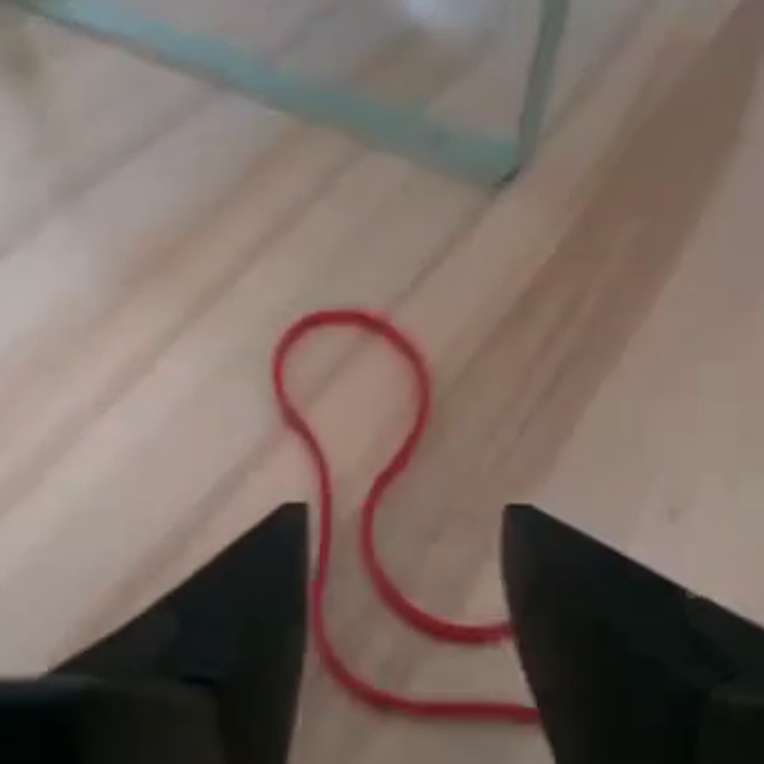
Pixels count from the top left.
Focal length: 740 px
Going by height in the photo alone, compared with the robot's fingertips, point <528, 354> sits higher.
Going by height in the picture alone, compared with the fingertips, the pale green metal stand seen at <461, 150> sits higher.
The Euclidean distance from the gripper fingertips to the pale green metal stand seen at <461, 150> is 14.0 cm.
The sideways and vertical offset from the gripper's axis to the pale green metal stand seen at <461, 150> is 2.3 cm right and 5.5 cm up.
